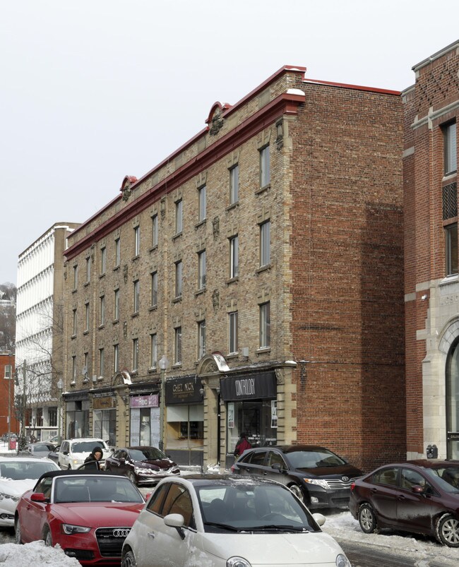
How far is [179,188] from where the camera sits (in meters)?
43.8

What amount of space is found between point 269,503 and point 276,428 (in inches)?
893

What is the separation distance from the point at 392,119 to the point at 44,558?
88.7ft

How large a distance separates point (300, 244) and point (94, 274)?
26.3 metres

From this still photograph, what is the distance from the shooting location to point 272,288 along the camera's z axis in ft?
110

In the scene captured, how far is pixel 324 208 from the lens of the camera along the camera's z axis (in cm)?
3350

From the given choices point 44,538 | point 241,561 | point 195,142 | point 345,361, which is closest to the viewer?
point 241,561

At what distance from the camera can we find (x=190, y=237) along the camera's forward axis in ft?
138

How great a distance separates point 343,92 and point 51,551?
85.3 ft

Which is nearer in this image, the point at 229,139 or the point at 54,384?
the point at 229,139

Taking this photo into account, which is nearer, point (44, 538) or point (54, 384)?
point (44, 538)

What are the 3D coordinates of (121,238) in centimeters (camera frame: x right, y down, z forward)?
(-624, -260, 5238)

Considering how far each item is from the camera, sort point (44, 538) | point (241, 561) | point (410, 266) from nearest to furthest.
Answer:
point (241, 561), point (44, 538), point (410, 266)

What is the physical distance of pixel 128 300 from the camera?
50.5 metres

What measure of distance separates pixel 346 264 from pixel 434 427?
9615mm

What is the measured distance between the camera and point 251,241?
35.5 metres

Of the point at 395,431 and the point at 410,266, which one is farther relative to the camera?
the point at 395,431

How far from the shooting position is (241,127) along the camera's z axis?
35.9m

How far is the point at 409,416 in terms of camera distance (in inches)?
1065

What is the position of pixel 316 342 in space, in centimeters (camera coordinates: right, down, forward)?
(312, 214, 3284)

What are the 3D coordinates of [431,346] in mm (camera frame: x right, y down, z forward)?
(5820, 1808, 26156)

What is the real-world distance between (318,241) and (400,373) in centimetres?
594

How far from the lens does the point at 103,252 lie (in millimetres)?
56250
